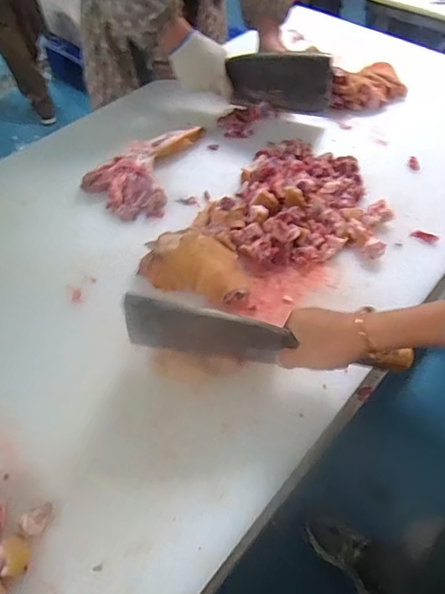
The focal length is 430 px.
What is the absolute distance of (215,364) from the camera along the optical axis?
577 mm

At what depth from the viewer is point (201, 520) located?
477 mm

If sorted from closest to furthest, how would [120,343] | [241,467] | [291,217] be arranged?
[241,467]
[120,343]
[291,217]

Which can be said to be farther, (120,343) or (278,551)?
(278,551)

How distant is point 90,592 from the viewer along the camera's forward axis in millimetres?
433

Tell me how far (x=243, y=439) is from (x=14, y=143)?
79.30 inches

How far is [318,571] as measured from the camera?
3.629 ft

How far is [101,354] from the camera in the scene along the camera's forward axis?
582mm

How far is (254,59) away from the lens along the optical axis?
82.0 cm

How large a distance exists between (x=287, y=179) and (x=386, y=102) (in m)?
0.393

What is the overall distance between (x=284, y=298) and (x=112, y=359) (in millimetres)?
266

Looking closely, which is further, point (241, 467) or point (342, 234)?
point (342, 234)

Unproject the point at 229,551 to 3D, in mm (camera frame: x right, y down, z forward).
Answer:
(7, 273, 461)

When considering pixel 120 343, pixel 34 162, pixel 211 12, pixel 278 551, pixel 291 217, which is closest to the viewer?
pixel 120 343

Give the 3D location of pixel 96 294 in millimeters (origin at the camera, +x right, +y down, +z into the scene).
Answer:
(-191, -4, 649)

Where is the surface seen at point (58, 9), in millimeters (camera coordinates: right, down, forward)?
(-754, -1318, 1971)

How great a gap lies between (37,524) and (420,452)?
799 millimetres

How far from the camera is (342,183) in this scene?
2.472 ft

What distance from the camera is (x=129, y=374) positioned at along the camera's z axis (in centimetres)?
56.3

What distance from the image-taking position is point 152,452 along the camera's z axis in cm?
51.2

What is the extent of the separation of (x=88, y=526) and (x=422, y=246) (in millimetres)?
632

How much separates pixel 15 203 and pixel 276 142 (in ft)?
1.662
